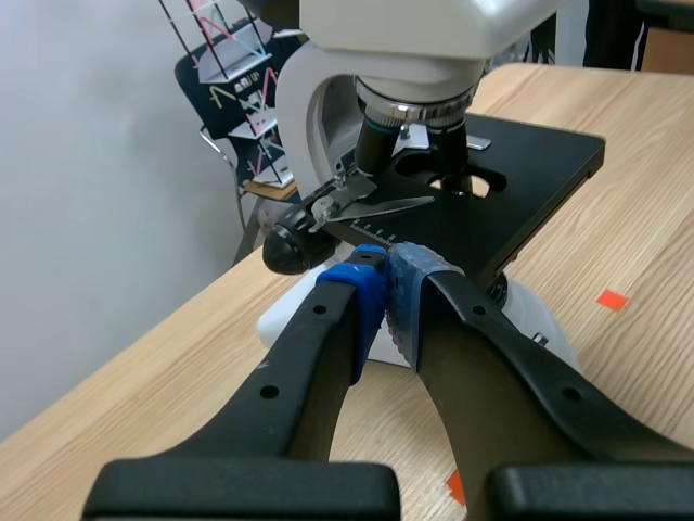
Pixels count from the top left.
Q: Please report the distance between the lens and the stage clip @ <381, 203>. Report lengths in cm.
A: 26.4 cm
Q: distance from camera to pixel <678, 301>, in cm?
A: 36.5 cm
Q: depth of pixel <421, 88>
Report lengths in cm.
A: 20.3 cm
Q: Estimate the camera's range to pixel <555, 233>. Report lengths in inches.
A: 18.1 in
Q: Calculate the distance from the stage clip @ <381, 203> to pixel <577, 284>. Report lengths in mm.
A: 249 mm
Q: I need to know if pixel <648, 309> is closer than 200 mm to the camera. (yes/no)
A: no
